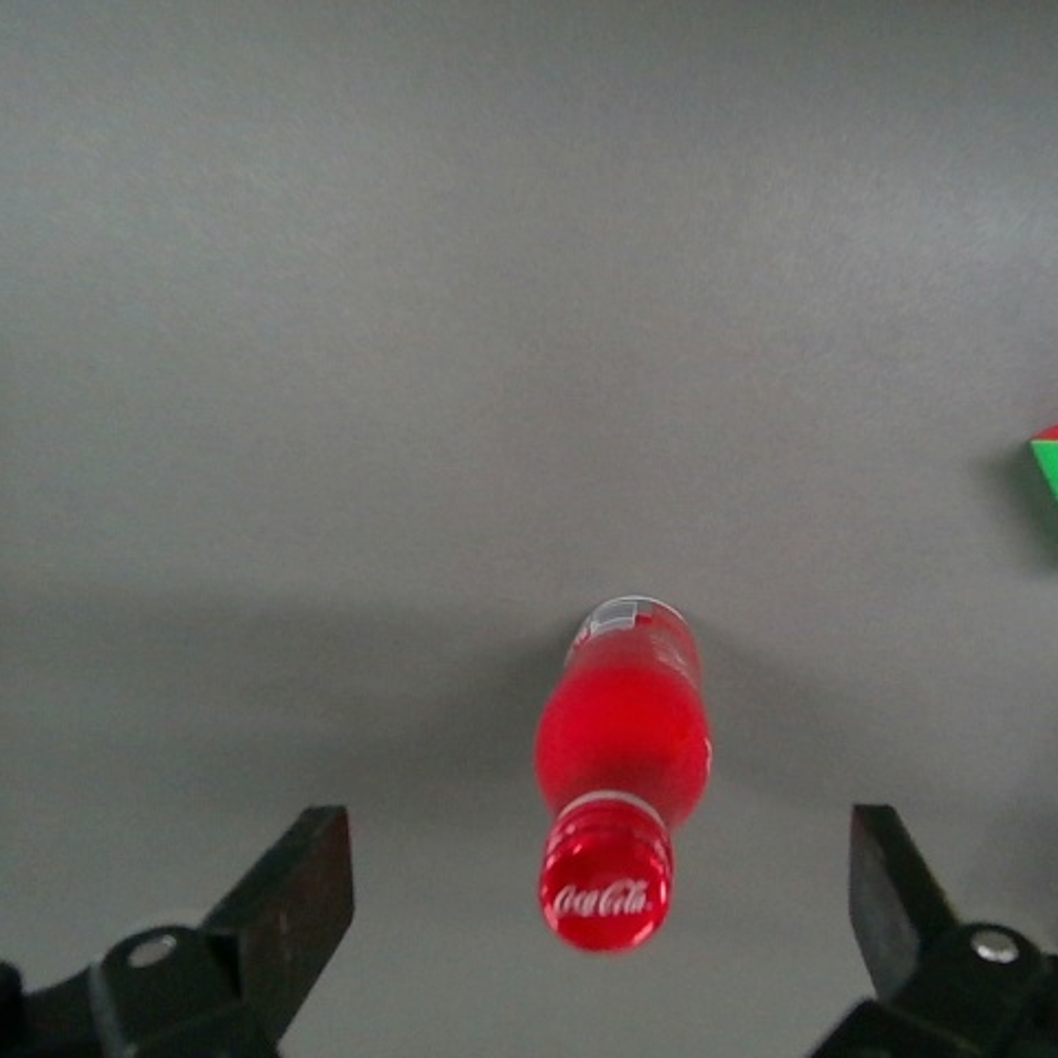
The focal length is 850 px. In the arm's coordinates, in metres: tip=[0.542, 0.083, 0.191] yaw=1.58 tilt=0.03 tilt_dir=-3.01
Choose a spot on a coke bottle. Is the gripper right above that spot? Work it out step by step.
Coke bottle: pixel (620, 770)
Spot straight below the gripper: (615, 679)
Error right in the picture ≈ 0.003 m
Error up in the picture ≈ -0.014 m
Picture right, in the arm's axes = (cos(yaw), sin(yaw)) = (cos(1.58), sin(1.58)) = (-0.009, 1.000)
Picture up, in the arm's axes = (-sin(yaw), cos(yaw)) = (-1.000, -0.009)
Move = error right · picture right + error up · picture up = 0.003 · (-0.009, 1.000) + (-0.014) · (-1.000, -0.009) = (0.014, 0.003) m
Goal = tip + move = (0.542, 0.083) + (0.014, 0.003) = (0.556, 0.086) m
Distance to move = √(0.014² + 0.003²) = 0.014 m
Lined up (within 0.02 m)? 0.014 < 0.02, so yes
